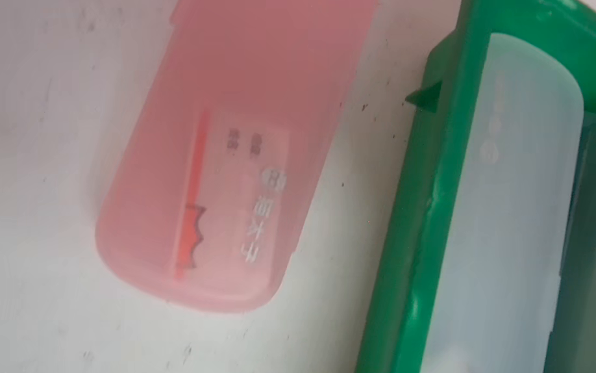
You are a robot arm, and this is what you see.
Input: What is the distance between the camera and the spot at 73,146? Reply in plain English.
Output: In this image, the depth of the spot at 73,146 is roughly 18.5 cm.
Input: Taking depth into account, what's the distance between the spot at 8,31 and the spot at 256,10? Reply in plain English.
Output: Between the spot at 8,31 and the spot at 256,10, the distance is 9.4 cm.
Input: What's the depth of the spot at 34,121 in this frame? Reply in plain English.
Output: Looking through the camera, the spot at 34,121 is about 18.2 cm away.
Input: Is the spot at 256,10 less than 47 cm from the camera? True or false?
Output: true
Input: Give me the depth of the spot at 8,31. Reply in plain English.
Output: The image puts the spot at 8,31 at a depth of 18.3 cm.
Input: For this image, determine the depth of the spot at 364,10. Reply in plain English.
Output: The scene depth at the spot at 364,10 is 20.8 cm.
